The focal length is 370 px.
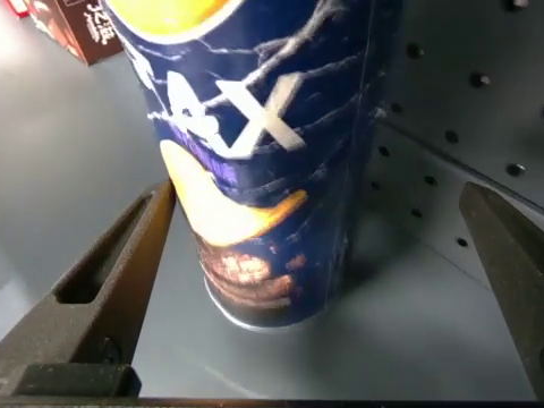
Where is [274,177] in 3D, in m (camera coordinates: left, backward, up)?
(-0.001, -0.095, 0.007)

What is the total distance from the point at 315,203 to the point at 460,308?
0.366ft

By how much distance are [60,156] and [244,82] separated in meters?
0.224

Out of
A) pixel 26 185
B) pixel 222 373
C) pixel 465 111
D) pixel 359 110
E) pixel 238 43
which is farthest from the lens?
pixel 26 185

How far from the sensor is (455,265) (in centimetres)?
18.1

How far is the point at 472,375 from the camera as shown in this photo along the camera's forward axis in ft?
0.506

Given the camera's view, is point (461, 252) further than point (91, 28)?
No

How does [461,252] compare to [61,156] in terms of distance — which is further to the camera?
[61,156]

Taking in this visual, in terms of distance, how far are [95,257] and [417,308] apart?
14.5 cm

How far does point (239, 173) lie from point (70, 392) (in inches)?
2.20

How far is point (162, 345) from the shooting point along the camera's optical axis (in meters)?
0.178

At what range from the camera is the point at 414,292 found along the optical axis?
0.584 feet

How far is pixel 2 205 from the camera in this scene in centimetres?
23.2

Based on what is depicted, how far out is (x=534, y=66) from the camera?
100 millimetres

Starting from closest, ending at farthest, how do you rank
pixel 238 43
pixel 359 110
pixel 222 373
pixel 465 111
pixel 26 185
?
pixel 238 43 → pixel 359 110 → pixel 465 111 → pixel 222 373 → pixel 26 185

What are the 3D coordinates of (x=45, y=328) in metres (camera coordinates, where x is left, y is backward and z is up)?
(0.042, -0.072, -0.023)

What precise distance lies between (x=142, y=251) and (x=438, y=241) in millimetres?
143

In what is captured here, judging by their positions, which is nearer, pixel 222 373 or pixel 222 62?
pixel 222 62

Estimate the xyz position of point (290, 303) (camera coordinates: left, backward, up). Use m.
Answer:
(-0.008, -0.151, -0.040)

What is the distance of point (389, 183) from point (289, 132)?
11.1cm

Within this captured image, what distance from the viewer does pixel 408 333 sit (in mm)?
168

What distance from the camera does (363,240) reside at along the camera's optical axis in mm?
198

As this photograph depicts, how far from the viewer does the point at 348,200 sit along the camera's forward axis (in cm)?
11.7
